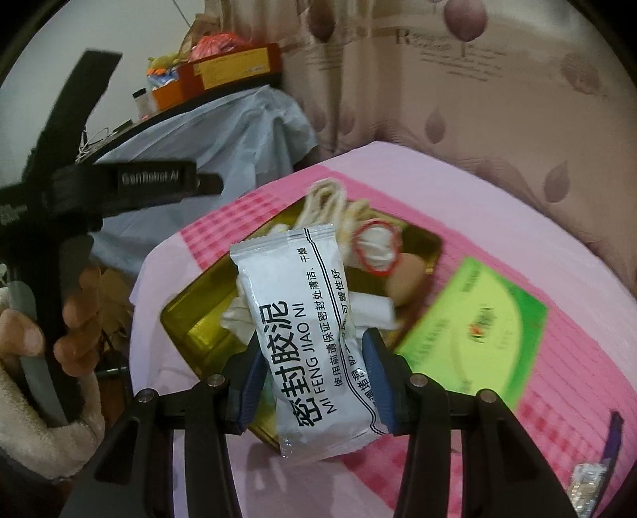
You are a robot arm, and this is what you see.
**Is the gold tray at (191, 319) less than 20 inches away from where the picture was taken? Answer in JSON.**
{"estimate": true}

**Which of the white packet at (309, 331) and the surface at (114, 222) is at the front, depth-wise? Answer in JSON.**
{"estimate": "white packet at (309, 331)"}

**Depth reading at the surface at (320, 391) in inches? No need to be exact. Answer in JSON.**
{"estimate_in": 4}

**Next, the distance between the gold tray at (191, 319) and the white packet at (309, 331). Give it in inches. No need to be exact. Answer in JSON.**
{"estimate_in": 7}

